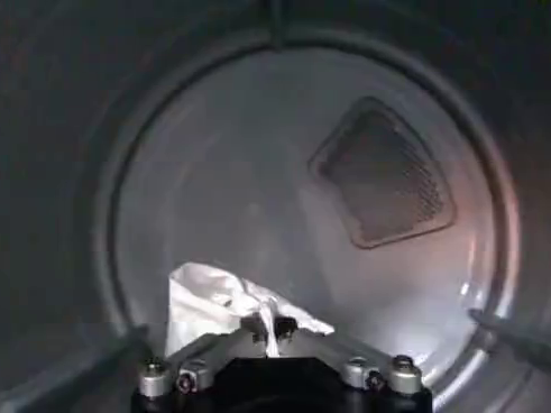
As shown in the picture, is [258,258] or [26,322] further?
[258,258]

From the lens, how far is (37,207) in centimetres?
46.6

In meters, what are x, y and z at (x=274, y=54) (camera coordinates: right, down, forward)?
(-0.003, -0.249, 0.611)

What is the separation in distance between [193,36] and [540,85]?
17.83 inches

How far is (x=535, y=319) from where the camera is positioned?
1.641ft

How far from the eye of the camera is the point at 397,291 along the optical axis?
1.961 ft

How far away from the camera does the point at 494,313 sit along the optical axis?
552 millimetres

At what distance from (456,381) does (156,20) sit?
658 millimetres

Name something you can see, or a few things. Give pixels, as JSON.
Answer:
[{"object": "white clothes", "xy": [211, 304]}, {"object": "mesh vent", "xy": [384, 174]}]

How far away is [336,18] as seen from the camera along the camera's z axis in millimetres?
558

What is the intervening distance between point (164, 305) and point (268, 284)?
7.05 inches

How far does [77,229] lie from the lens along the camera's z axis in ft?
1.746

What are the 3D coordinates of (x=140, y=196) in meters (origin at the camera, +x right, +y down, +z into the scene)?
(-0.230, -0.016, 0.615)

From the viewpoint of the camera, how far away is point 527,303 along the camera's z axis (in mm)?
515

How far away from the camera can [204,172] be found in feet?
2.062

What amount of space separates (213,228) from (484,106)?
44.0 cm
